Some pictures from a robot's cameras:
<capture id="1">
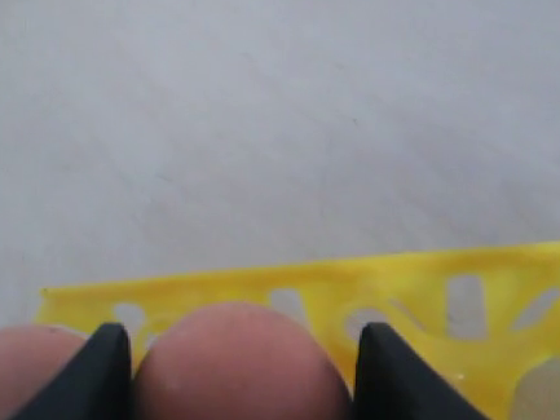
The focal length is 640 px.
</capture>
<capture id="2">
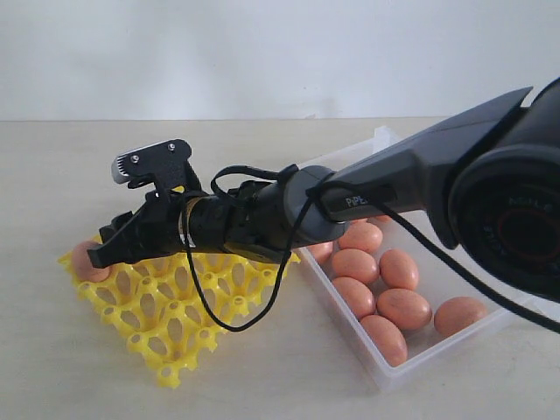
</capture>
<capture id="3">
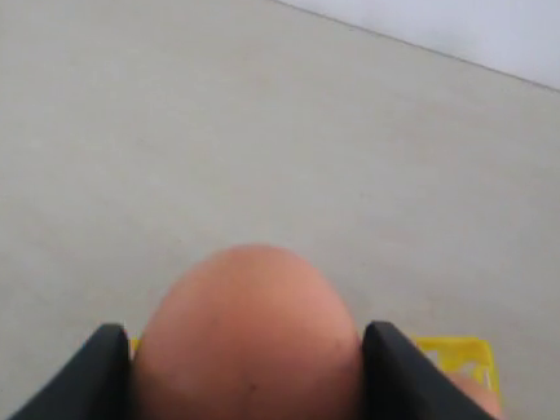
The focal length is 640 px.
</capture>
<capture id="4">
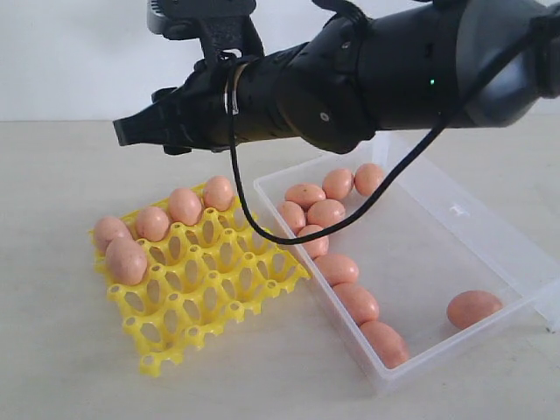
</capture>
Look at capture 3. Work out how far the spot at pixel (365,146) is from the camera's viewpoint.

45.9 centimetres

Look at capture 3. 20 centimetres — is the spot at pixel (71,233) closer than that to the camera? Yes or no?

no

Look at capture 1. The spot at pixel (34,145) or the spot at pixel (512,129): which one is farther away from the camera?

the spot at pixel (34,145)

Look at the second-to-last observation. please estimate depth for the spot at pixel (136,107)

51.8 centimetres

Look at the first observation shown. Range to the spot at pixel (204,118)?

27.7 centimetres

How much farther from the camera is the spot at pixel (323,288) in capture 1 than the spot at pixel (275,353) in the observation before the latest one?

10.7 centimetres

